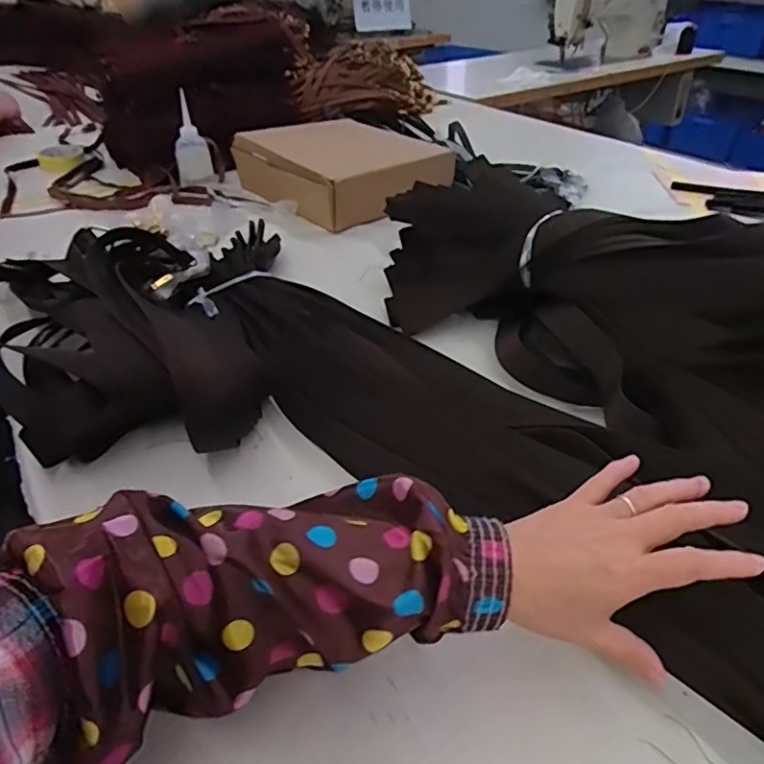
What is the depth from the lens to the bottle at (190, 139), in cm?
106.2
